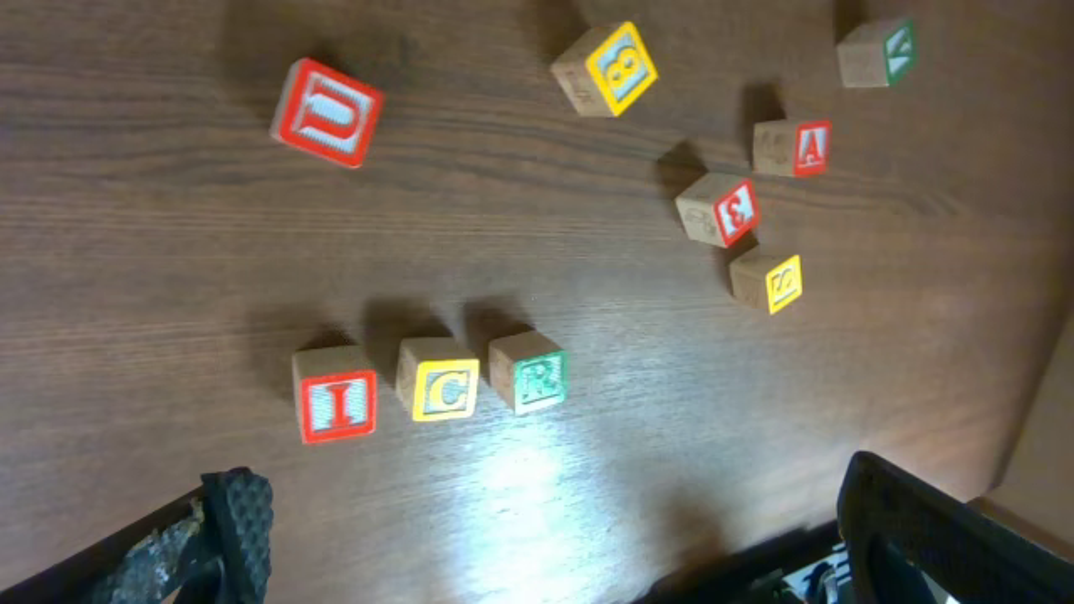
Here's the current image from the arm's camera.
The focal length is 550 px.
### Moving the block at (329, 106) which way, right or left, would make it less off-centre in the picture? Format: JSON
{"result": "right"}

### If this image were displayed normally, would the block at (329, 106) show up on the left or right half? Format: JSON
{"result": "left"}

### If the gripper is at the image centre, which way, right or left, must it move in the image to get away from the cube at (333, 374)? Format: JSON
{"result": "right"}

